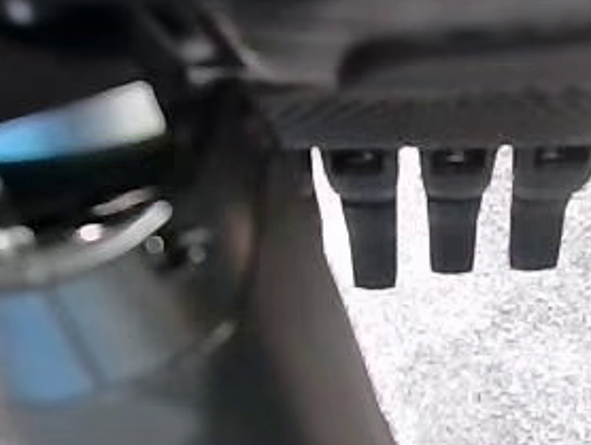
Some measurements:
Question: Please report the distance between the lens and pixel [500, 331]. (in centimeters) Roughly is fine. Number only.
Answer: 56

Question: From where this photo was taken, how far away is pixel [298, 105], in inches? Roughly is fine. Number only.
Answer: 3

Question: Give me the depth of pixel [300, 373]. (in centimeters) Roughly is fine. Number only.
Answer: 6

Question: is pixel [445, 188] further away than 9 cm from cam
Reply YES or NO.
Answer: YES

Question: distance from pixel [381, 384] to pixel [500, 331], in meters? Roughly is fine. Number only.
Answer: 0.12

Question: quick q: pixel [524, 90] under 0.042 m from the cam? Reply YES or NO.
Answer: NO

